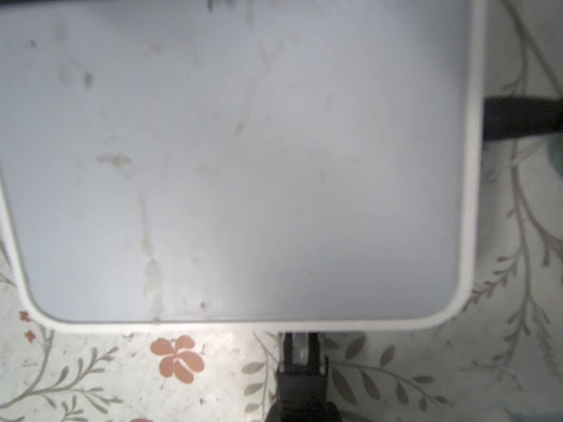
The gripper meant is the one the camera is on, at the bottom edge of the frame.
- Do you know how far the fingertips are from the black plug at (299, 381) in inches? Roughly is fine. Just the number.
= 1
